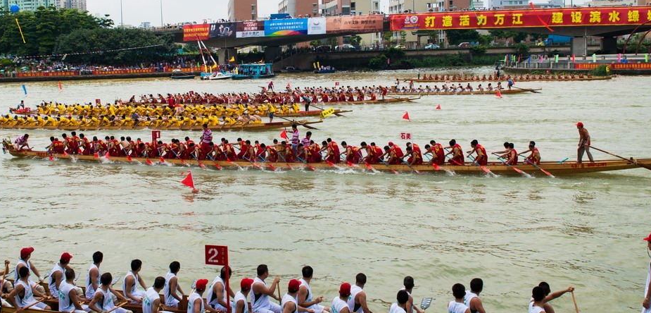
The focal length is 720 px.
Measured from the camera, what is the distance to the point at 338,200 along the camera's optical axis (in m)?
18.1

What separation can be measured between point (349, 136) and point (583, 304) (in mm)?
18936

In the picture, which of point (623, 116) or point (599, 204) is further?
point (623, 116)

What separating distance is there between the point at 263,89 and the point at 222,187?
24133 mm

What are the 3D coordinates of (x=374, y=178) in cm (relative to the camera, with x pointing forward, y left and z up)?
(2026, -135, -63)

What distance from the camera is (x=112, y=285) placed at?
11329mm

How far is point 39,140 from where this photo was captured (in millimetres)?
31516

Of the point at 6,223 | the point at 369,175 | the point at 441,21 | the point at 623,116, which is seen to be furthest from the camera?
the point at 441,21

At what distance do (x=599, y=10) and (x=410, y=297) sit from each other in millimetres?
68775

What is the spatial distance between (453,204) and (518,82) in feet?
134

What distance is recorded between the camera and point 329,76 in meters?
78.0

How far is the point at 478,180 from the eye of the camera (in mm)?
19646

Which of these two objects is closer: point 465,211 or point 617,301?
point 617,301

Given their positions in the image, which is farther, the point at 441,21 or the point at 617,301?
the point at 441,21

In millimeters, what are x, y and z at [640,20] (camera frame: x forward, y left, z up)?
(70511, -29624, 12759)

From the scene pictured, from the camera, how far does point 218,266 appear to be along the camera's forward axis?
13.5 m

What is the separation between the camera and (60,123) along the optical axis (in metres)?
34.1

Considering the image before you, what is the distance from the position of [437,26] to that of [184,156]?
58238 mm

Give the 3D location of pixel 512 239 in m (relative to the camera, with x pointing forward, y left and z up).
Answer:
(14.52, -3.71, -1.65)

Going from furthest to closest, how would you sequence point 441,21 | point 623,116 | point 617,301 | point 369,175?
point 441,21 > point 623,116 > point 369,175 > point 617,301

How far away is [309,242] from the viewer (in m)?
14.7

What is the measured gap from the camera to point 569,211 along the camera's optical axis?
652 inches

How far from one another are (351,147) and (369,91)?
75.6ft
